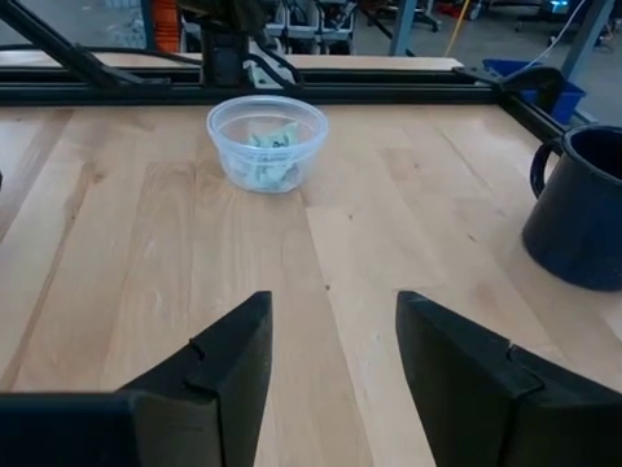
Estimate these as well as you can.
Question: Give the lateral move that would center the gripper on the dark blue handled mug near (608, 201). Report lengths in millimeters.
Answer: 194 mm to the right

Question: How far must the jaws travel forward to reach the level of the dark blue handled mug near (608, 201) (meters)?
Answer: 0.164 m

